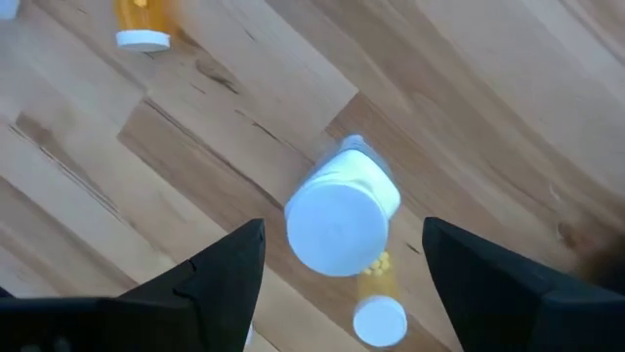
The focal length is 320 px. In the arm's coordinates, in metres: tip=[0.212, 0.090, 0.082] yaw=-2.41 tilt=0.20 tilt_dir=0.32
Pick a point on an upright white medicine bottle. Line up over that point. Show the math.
Upright white medicine bottle: pixel (341, 220)
Where the gripper would land: (350, 225)
Gap right in the image ≈ -0.004 m
Gap up in the image ≈ 0.002 m
Image right, in the arm's axes = (cos(yaw), sin(yaw)) = (cos(-2.41), sin(-2.41)) = (-0.744, -0.668)
Image up, in the arm's axes = (-sin(yaw), cos(yaw)) = (0.668, -0.744)
Move = gap right × image right + gap up × image up = -0.004 × (-0.744, -0.668) + 0.002 × (0.668, -0.744) = (0.004, 0.001) m
Goal = tip + move = (0.212, 0.090) + (0.004, 0.001) = (0.216, 0.091) m
Length of the move = √(0.004² + 0.001²) = 0.004 m
Already lined up (within 0.02 m)? 0.004 < 0.02, so yes
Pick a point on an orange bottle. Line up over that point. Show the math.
Orange bottle: pixel (376, 303)
Where the gripper would land: (350, 225)
Gap right in the image ≈ 0.012 m
Gap up in the image ≈ -0.055 m
Image right, in the arm's axes = (cos(yaw), sin(yaw)) = (cos(-2.41), sin(-2.41)) = (-0.744, -0.668)
Image up, in the arm's axes = (-sin(yaw), cos(yaw)) = (0.668, -0.744)
Move = gap right × image right + gap up × image up = 0.012 × (-0.744, -0.668) + (-0.055) × (0.668, -0.744) = (-0.046, 0.033) m
Goal = tip + move = (0.212, 0.090) + (-0.046, 0.033) = (0.166, 0.123) m
Length of the move = √((-0.046)² + 0.033²) = 0.057 m
Already lined up (within 0.02 m)? 0.057 ≥ 0.02, so no
